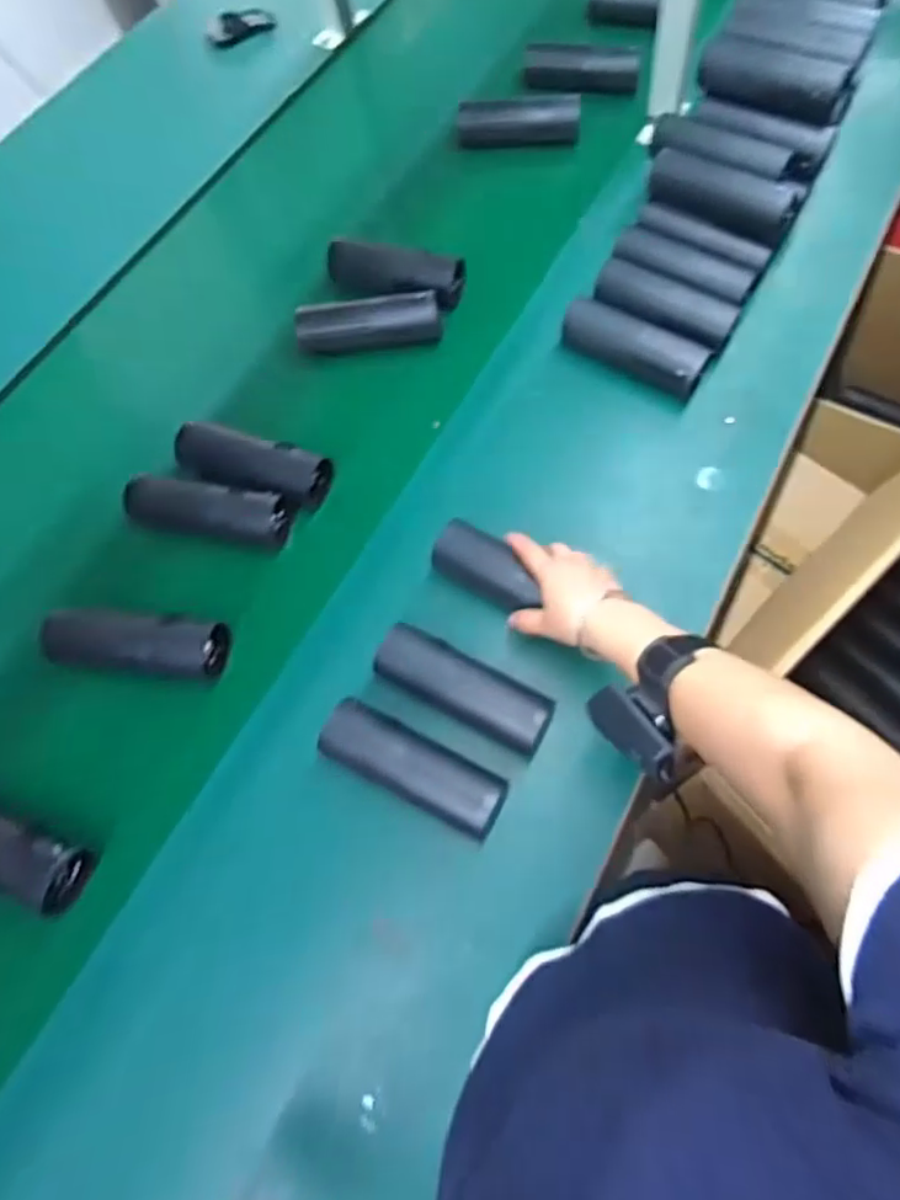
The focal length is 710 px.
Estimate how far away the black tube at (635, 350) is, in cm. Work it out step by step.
Endpoints: (564, 317), (700, 378)
True span: about 16.7 cm
Span in pixels = sqrt((700 - 564)^2 + (378 - 317)^2) = 149 px
Distance from the camera = focal length * true span / span in pixels = 710 * 16.7 / 149 = 79.6 cm
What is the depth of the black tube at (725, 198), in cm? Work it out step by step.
Endpoints: (652, 167), (794, 221)
True span: about 17.2 cm
Span in pixels = sqrt((794 - 652)^2 + (221 - 167)^2) = 152 px
Distance from the camera = focal length * true span / span in pixels = 710 * 17.2 / 152 = 80.3 cm
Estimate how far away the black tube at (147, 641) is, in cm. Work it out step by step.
Endpoints: (40, 633), (229, 654)
True span: about 17.6 cm
Span in pixels = sqrt((229 - 40)^2 + (654 - 633)^2) = 190 px
Distance from the camera = focal length * true span / span in pixels = 710 * 17.6 / 190 = 65.8 cm
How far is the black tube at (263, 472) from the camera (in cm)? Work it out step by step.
Endpoints: (175, 440), (329, 490)
True span: about 17.3 cm
Span in pixels = sqrt((329 - 175)^2 + (490 - 440)^2) = 162 px
Distance from the camera = focal length * true span / span in pixels = 710 * 17.3 / 162 = 75.8 cm
